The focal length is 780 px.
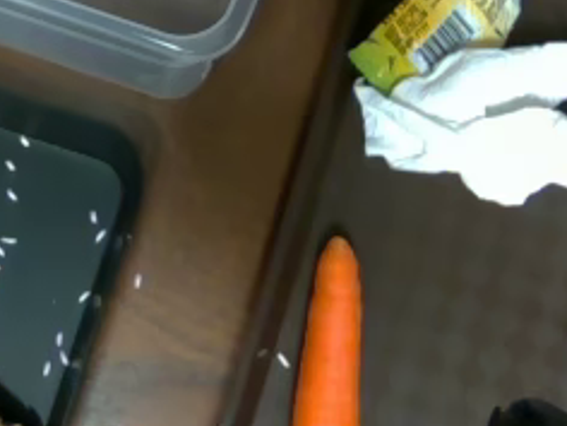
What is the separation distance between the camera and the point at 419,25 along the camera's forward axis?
0.34m

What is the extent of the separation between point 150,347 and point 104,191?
7.2 centimetres

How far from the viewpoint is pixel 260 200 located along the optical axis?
360mm

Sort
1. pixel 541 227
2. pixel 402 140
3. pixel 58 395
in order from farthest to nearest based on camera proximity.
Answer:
pixel 541 227, pixel 402 140, pixel 58 395

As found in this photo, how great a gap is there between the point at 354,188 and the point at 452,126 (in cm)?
5.1

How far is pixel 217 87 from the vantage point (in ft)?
1.19

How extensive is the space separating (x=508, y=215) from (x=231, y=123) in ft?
0.43

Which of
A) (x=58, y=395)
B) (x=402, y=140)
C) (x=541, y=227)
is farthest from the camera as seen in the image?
(x=541, y=227)

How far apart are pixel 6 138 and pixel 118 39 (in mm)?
102

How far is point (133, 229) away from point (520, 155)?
167mm

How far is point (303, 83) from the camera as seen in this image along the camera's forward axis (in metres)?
0.37

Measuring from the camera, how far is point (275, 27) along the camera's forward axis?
373 mm

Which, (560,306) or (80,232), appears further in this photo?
(560,306)

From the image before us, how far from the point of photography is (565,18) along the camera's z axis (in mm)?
395

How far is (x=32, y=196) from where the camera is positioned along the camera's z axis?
341mm

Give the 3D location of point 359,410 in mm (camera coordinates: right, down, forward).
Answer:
(30, 84, 353)

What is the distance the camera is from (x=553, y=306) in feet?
1.23

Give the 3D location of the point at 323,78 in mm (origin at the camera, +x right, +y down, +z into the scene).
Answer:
(17, -63, 371)

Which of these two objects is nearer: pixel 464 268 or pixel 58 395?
pixel 58 395

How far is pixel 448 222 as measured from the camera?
0.37 metres

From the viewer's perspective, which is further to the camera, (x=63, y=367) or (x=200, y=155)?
(x=200, y=155)

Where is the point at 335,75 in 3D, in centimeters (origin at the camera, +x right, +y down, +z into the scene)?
(2.2, -6.4, 37.1)
